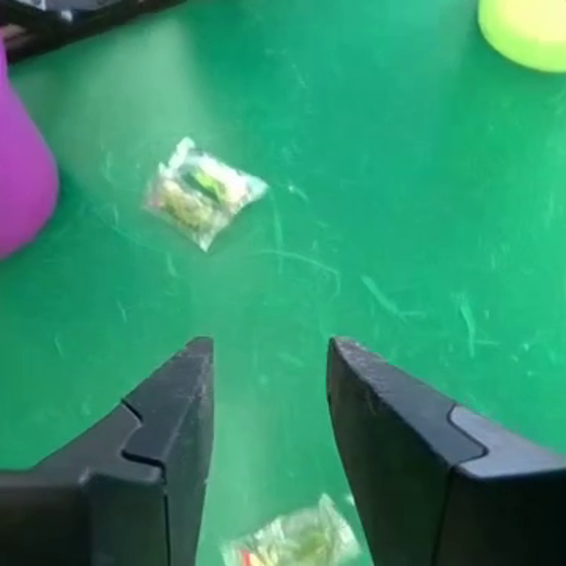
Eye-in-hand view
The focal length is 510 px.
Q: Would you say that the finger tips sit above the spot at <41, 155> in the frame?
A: no
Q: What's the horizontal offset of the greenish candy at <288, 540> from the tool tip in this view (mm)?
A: right by 19 mm
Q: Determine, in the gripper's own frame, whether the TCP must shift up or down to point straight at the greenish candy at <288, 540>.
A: down
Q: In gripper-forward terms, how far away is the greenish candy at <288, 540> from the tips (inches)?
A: 5.1 in
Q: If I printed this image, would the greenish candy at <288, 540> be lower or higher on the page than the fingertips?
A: lower
